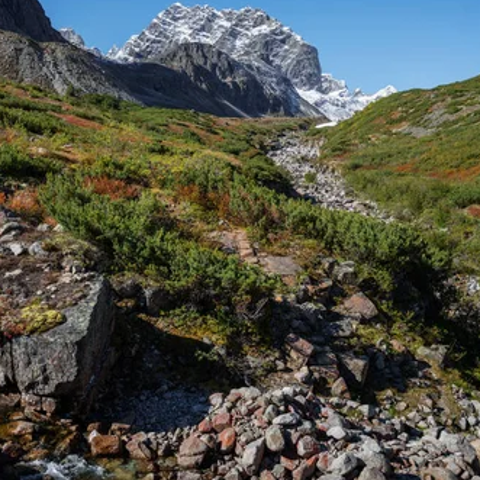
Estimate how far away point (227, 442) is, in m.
5.820
